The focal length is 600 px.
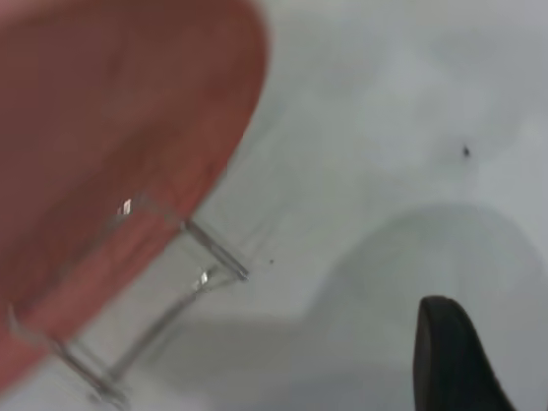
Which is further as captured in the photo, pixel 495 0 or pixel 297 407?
pixel 495 0

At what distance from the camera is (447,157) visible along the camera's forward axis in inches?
13.15

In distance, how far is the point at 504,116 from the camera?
1.121 feet

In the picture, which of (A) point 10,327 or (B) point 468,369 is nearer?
(B) point 468,369

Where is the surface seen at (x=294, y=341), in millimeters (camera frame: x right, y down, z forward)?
(11, 70, 308)

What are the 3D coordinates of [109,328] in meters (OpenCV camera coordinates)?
(-0.081, 0.061, 0.303)

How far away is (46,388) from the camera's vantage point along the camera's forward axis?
297mm

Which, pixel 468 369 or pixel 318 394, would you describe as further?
pixel 318 394

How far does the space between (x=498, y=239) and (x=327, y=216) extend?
0.310ft

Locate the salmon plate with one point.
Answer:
[84, 159]

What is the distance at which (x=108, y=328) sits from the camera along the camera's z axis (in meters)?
0.303

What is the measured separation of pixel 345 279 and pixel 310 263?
0.021m

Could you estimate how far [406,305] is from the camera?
1.033 feet

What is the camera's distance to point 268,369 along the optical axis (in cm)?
30.4

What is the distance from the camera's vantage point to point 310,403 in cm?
30.2

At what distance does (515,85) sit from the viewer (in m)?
0.346

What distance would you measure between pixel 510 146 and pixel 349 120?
0.092 metres

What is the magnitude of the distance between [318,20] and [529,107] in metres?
0.132
